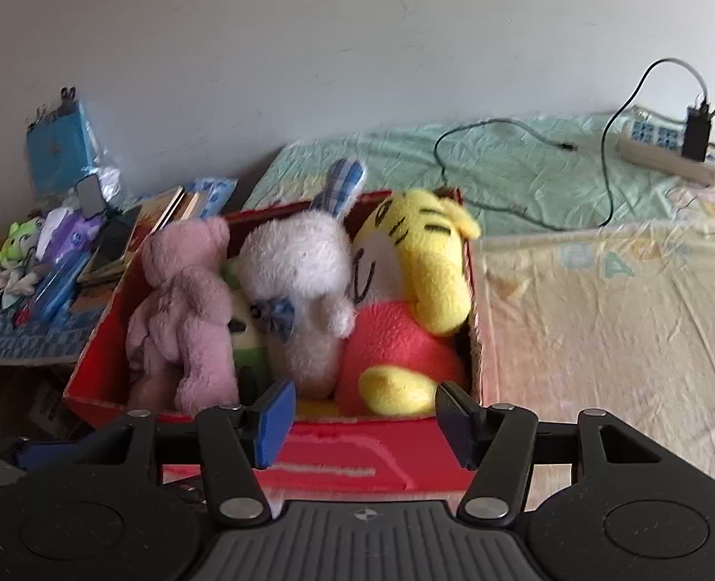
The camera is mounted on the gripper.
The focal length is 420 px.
**Which one's nearer, the point at (125,376) or the point at (337,305)?
a) the point at (337,305) b) the point at (125,376)**
a) the point at (337,305)

**I need to know: is the point at (222,386) over 20 centimeters from the camera?
a) No b) Yes**
b) Yes

**Estimate the distance between the camera and the point at (506,379).
a) 344.3 centimeters b) 32.7 centimeters c) 157.1 centimeters d) 71.7 centimeters**
b) 32.7 centimeters

